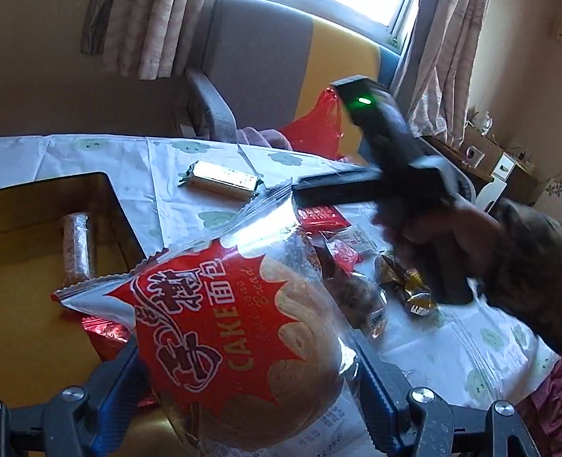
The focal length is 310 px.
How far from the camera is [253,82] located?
3.534ft

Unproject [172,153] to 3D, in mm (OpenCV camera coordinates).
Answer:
(-169, -121, 454)

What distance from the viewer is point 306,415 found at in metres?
0.086

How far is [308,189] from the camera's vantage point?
0.246 m

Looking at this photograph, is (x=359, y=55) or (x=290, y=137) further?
(x=359, y=55)

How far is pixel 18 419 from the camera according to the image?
0.048 m

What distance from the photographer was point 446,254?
23.2 centimetres

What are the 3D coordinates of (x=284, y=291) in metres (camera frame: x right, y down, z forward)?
(0.001, 0.020, 0.098)

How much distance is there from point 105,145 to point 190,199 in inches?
7.27

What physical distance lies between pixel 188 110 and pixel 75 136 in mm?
875

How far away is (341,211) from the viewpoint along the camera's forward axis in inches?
19.58

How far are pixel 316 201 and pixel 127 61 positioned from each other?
1005mm

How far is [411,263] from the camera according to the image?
0.253 meters

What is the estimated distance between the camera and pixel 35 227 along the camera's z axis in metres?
0.246

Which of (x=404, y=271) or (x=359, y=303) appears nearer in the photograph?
(x=359, y=303)

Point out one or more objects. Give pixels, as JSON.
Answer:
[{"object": "red-and-clear cake bread packet", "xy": [230, 340]}]

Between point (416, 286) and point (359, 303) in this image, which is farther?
point (416, 286)

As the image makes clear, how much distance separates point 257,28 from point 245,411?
1.218 metres
